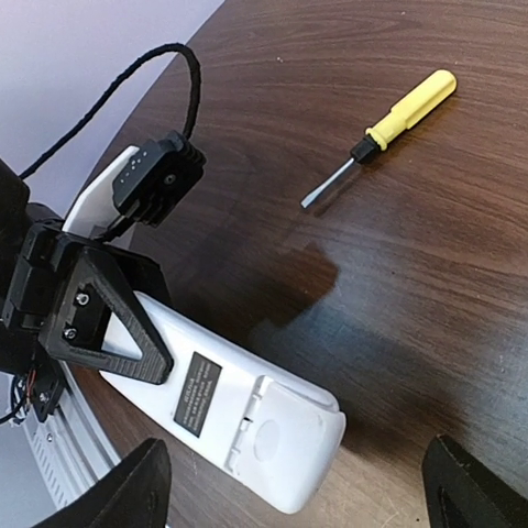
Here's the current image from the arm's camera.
how far till the fingertips are even with the dark label
Roughly is fine.
Roughly 6 cm ahead of the tips.
how far till the fingertips are even with the yellow-handled screwdriver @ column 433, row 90
Roughly is fine.
Roughly 20 cm ahead of the tips.
Does the direction the gripper faces take it within 2 cm of the dark label?
No.
Would lining up on the yellow-handled screwdriver mean heading right?
Yes.
What's the image-vertical offset of the yellow-handled screwdriver from the gripper's line in the wrist camera? Roughly is fine.
10 cm up relative to the gripper axis.
